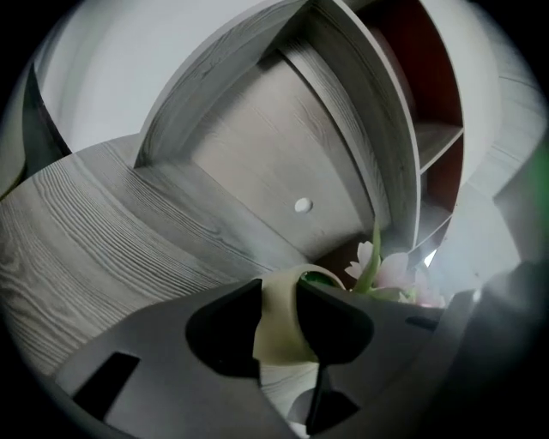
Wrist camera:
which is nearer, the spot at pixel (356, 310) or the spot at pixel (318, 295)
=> That's the spot at pixel (356, 310).
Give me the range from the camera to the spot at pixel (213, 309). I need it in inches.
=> 1.9 inches, roughly.
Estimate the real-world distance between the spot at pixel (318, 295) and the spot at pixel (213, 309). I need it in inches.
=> Just about 2.3 inches.
